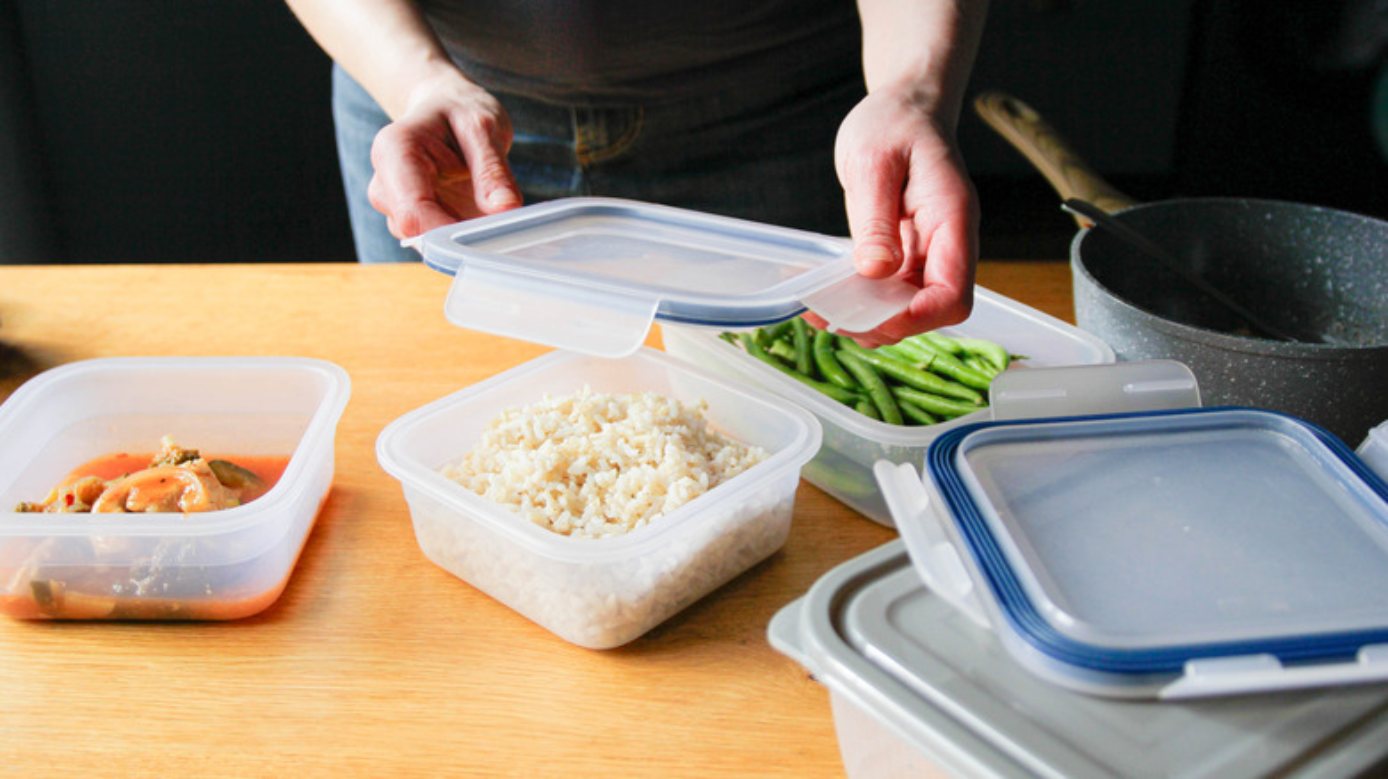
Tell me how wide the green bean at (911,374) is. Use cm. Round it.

1

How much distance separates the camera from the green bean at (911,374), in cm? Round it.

64

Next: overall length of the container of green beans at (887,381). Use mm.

205

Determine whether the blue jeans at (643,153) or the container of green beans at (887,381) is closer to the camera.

container of green beans

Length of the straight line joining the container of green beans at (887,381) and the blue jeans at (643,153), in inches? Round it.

10

